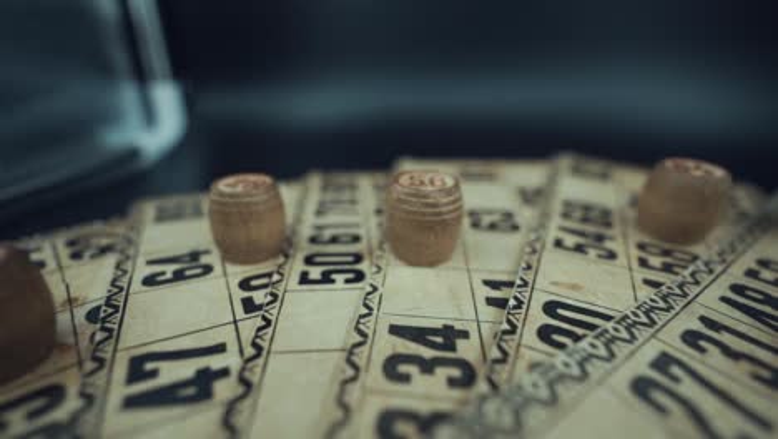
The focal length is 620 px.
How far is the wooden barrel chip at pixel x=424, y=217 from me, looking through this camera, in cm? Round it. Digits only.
14
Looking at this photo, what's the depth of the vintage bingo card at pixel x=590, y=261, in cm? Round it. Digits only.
15
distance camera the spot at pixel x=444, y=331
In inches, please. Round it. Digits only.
5
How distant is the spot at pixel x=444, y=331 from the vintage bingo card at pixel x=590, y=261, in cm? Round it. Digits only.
5
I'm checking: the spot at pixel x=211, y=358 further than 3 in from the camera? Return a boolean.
true
